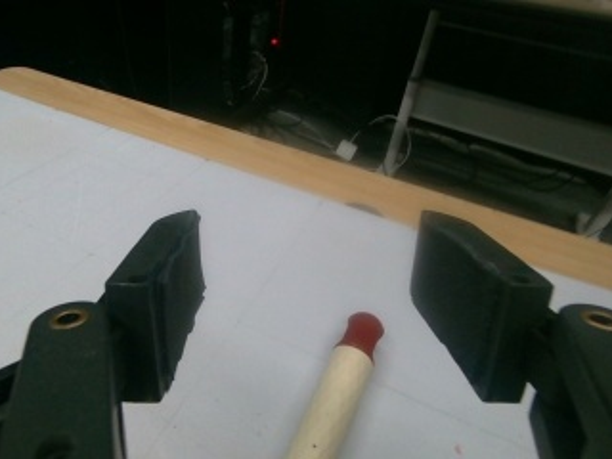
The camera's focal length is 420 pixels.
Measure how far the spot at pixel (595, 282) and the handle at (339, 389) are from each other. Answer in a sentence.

Measured point to point, the spot at pixel (595, 282) and the handle at (339, 389) are 0.27 m apart.

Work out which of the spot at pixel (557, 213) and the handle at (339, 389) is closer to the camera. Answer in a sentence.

Looking at the spot at pixel (557, 213) and the handle at (339, 389), the camera sits closer to the handle at (339, 389).

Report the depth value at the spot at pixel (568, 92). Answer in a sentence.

From where the picture was taken, the spot at pixel (568, 92) is about 1.36 m away.

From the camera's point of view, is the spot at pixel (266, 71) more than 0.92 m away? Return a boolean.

true

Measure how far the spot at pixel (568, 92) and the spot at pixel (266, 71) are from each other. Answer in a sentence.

In the real scene, the spot at pixel (568, 92) and the spot at pixel (266, 71) are separated by 1.12 m, point to point.

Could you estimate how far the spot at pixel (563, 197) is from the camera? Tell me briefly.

The depth of the spot at pixel (563, 197) is 1.74 m.

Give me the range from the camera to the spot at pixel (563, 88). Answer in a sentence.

In camera coordinates, the spot at pixel (563, 88) has a depth of 1.36 m.

